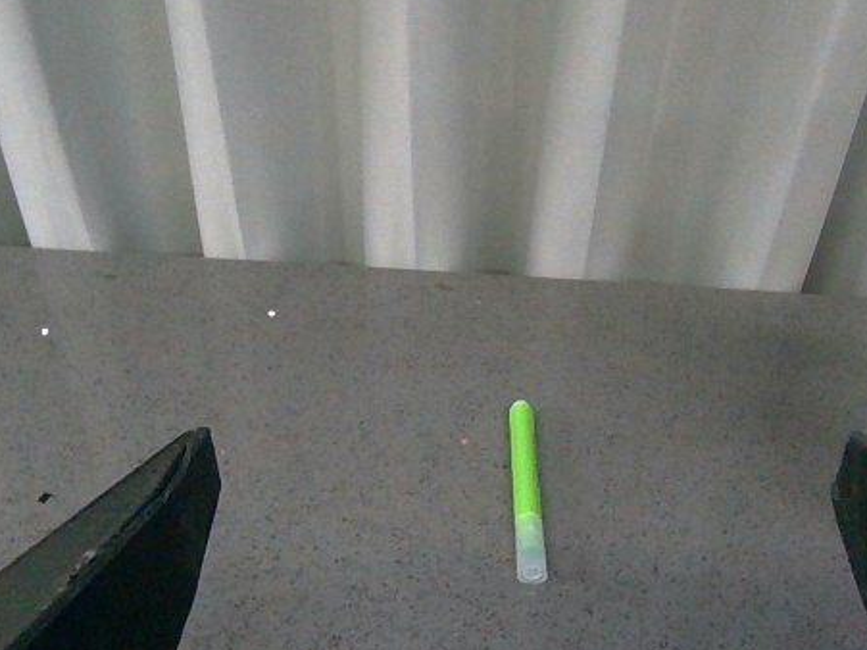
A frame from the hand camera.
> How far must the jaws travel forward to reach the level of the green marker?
The green marker: 23.1 centimetres.
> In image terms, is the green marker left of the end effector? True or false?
False
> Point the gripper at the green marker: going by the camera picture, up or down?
Down, toward the green marker.
